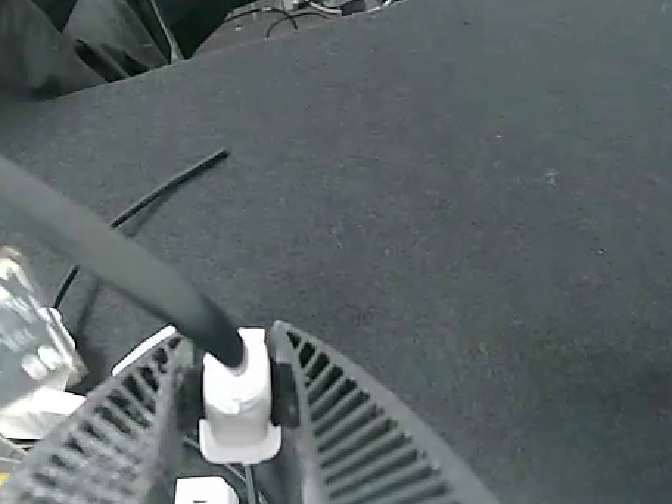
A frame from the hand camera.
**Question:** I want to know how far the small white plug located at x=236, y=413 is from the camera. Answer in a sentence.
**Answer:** It's roughly 11.8 centimeters from the lens.

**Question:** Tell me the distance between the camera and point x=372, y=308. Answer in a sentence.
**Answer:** It's about 28.2 centimeters away.

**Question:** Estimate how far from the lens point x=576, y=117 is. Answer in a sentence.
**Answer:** Point x=576, y=117 sits about 32.2 centimeters away.

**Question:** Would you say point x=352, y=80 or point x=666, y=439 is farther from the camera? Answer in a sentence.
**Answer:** I'd go with point x=352, y=80.

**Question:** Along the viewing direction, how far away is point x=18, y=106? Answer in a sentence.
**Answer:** It's roughly 41.8 centimeters from the lens.

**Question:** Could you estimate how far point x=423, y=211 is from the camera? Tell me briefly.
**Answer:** Looks like 30.7 centimeters.

